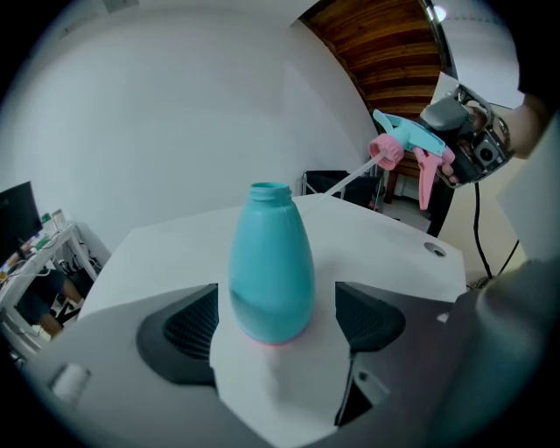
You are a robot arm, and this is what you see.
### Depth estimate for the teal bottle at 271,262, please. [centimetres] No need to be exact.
The depth is 7 cm.

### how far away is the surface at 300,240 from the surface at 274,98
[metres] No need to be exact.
Close to 1.40 m.

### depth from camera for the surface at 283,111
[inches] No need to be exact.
Depth: 40 in.

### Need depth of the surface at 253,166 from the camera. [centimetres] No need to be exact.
That's 110 cm.

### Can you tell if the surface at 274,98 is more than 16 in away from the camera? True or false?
True.

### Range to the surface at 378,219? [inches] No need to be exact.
Its depth is about 15 in.

